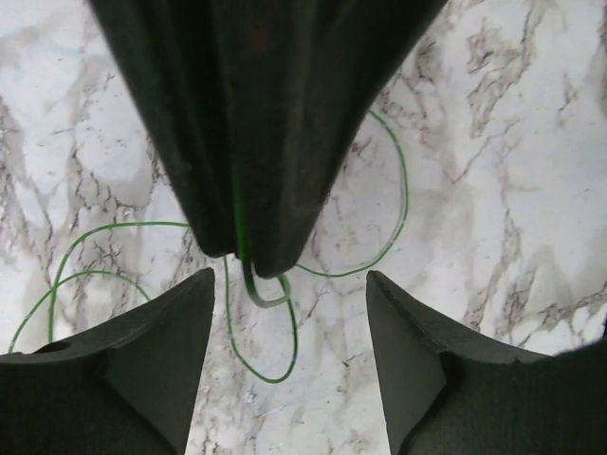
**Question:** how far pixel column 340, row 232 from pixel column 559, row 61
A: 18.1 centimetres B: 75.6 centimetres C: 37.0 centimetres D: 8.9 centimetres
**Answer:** A: 18.1 centimetres

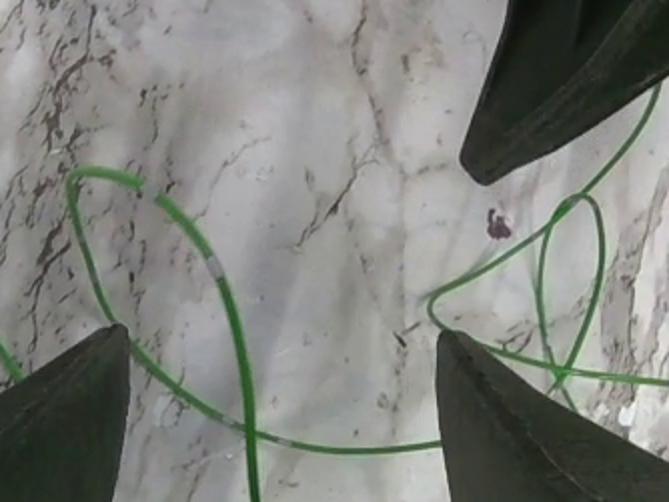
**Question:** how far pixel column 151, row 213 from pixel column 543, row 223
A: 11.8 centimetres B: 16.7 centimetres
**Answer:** A: 11.8 centimetres

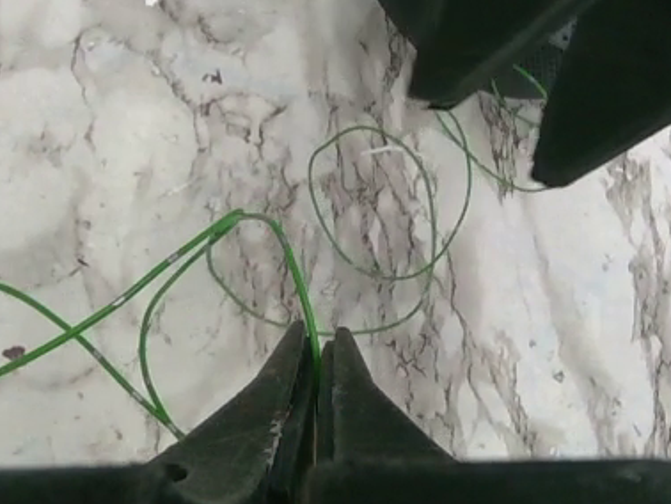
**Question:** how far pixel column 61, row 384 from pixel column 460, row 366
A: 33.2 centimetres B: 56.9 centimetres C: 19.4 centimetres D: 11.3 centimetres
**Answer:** C: 19.4 centimetres

